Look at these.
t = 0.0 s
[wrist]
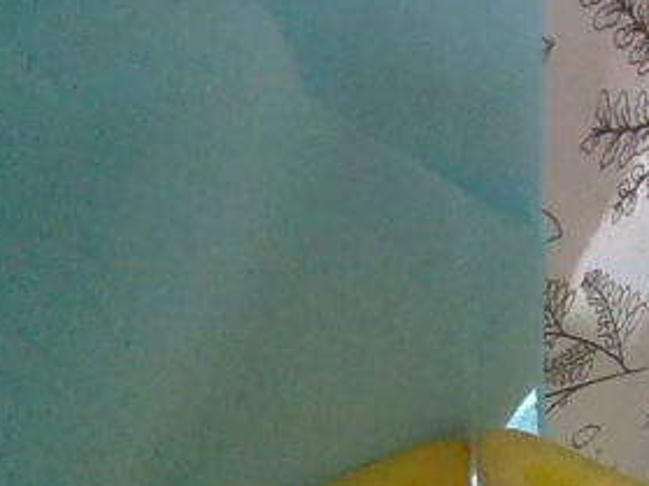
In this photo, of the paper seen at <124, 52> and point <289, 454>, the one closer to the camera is the paper seen at <124, 52>.
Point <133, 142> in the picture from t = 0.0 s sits six centimetres from the camera.
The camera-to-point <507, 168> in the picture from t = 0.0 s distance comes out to nine centimetres.
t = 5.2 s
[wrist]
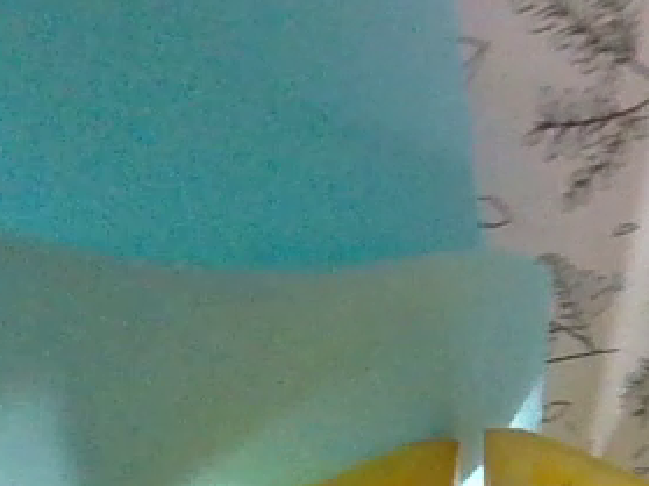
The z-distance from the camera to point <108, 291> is eight centimetres.
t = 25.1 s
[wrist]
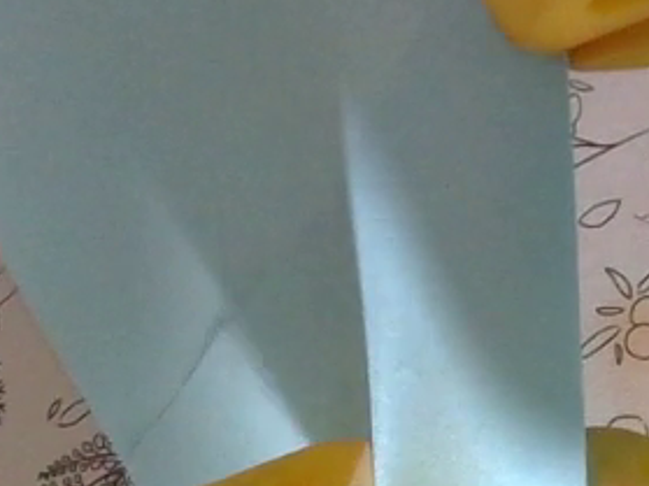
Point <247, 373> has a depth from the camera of thirteen centimetres.
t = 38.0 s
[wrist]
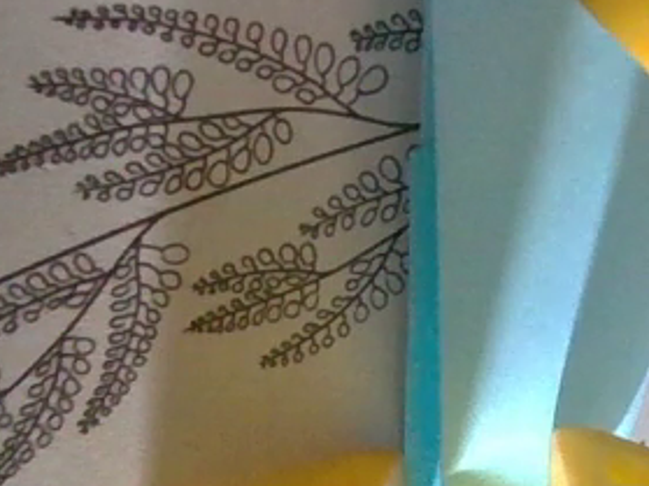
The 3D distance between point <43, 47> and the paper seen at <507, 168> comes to four centimetres.
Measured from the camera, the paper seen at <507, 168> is nine centimetres away.
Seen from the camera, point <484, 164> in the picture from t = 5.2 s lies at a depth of ten centimetres.
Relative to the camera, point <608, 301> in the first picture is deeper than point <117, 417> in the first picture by four centimetres.
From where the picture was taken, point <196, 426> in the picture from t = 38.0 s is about nine centimetres away.
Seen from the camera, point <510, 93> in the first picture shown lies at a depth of eight centimetres.
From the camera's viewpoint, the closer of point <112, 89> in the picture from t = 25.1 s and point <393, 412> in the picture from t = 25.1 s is point <393, 412> in the picture from t = 25.1 s.
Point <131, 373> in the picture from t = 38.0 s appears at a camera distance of eight centimetres.
